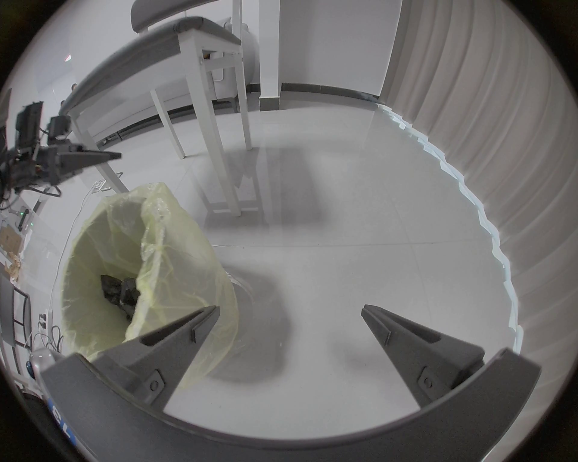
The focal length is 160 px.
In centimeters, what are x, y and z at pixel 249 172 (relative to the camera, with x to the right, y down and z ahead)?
(-14.7, -21.9, 54.5)

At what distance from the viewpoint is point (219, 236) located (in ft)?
1.33

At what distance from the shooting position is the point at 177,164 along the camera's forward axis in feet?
1.93

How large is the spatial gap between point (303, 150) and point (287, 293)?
1.892 feet

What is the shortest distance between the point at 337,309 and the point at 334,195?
0.34 m

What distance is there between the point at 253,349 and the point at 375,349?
0.27 metres

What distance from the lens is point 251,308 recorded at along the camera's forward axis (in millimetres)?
314

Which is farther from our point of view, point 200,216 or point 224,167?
point 200,216

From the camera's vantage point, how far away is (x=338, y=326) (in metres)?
0.30

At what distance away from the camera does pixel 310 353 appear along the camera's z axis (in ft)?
0.88

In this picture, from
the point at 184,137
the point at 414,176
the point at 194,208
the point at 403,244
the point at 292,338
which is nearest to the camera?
the point at 292,338

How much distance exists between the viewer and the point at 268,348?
0.27 meters

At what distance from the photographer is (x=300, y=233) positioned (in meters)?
0.41

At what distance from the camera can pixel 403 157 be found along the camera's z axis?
67.7 cm

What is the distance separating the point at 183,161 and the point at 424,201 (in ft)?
3.52

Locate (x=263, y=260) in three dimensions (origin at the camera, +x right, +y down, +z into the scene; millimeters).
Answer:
(-63, 68, 373)

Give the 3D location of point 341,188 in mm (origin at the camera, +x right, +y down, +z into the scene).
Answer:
(181, -150, 511)

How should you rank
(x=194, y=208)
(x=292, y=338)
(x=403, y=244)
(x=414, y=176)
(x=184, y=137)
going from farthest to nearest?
(x=184, y=137)
(x=414, y=176)
(x=194, y=208)
(x=403, y=244)
(x=292, y=338)

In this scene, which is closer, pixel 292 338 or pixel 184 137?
pixel 292 338

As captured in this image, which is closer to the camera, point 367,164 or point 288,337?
point 288,337

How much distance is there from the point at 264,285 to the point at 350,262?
21.6cm

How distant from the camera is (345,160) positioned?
60.9 cm

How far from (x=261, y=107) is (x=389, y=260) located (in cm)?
116.8
